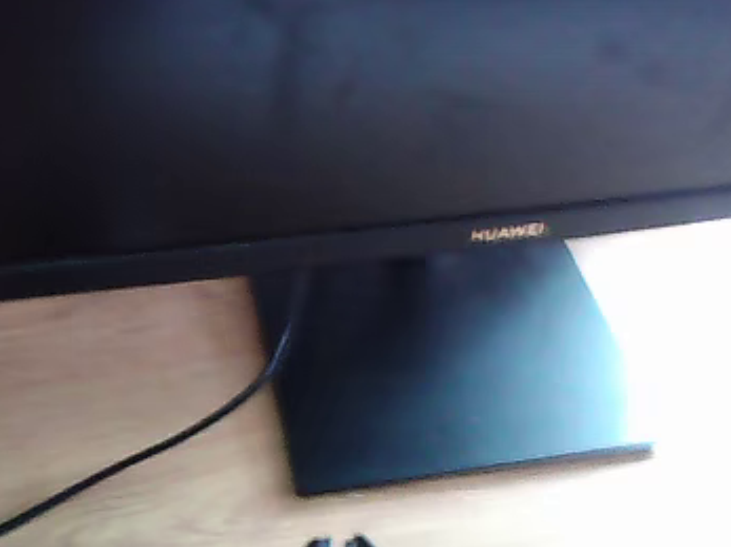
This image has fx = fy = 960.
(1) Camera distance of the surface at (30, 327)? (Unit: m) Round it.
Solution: Somewhere near 0.49 meters.
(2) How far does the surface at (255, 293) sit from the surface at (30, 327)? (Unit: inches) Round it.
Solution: roughly 5 inches
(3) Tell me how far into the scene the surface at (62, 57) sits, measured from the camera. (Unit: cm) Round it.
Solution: 28 centimeters or so.
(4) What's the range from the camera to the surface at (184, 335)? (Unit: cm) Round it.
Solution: I'd say 50 centimeters.
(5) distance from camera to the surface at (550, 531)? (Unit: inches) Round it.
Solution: Maybe 17 inches.
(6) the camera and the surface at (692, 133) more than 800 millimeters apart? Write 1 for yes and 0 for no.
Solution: 0
